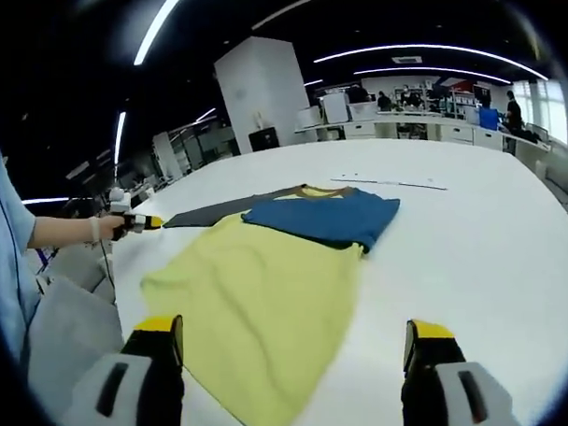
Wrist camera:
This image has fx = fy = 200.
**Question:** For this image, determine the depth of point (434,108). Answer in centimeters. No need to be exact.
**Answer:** 375 cm.

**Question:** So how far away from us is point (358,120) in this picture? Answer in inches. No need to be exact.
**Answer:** 80 in.

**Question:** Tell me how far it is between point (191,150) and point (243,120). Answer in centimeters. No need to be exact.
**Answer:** 308 cm.

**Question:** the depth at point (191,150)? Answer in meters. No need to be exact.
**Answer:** 5.16 m.

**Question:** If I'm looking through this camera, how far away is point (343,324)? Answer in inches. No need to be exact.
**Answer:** 6 in.

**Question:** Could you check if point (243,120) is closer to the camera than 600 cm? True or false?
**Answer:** True.

